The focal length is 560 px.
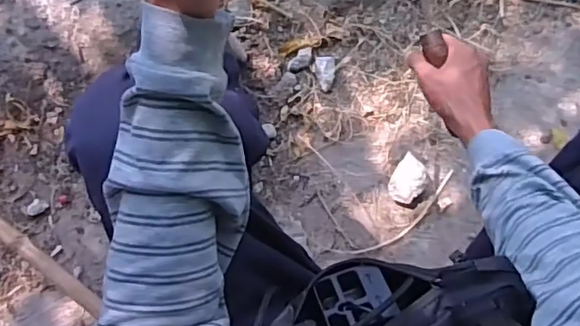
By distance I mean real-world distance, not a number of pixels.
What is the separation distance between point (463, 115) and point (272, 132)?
1.351ft

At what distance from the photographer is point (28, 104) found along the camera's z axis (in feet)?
3.321

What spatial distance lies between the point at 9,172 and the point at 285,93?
1.775ft

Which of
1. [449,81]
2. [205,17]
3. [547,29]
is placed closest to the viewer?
[205,17]

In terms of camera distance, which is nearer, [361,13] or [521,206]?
[521,206]

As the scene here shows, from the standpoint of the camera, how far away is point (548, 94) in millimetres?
928

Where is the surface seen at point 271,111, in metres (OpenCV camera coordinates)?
(-0.032, -0.089, 0.980)

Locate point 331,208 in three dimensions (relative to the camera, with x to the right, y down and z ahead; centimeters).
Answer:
(7.1, 7.9, 97.2)

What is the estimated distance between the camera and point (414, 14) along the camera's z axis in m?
0.935

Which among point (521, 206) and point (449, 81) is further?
point (449, 81)

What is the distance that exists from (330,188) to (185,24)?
2.128ft

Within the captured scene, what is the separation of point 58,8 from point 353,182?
0.581 meters

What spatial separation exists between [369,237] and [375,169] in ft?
0.383

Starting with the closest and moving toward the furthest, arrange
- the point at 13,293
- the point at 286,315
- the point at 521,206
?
1. the point at 286,315
2. the point at 521,206
3. the point at 13,293

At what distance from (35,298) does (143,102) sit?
2.638 ft

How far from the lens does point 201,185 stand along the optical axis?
0.387 meters

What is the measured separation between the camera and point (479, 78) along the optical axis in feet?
2.130

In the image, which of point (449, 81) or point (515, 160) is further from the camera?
point (449, 81)

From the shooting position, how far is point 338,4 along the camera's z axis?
3.088ft

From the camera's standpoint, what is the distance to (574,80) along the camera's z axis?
92.4 centimetres

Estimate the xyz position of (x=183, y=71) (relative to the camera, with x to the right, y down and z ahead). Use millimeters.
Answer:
(-69, -59, 363)

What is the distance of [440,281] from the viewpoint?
0.456 metres

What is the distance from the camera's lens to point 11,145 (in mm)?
1045
